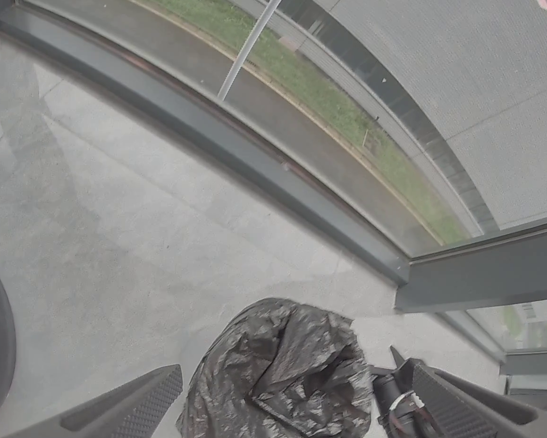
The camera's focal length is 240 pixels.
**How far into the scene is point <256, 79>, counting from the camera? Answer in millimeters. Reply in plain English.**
The depth is 441 mm.

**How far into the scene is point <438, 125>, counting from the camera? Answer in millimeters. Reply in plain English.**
The depth is 372 mm.

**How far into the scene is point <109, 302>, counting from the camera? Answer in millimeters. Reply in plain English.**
The depth is 343 mm.

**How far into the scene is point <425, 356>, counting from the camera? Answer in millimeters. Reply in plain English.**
The depth is 698 mm.

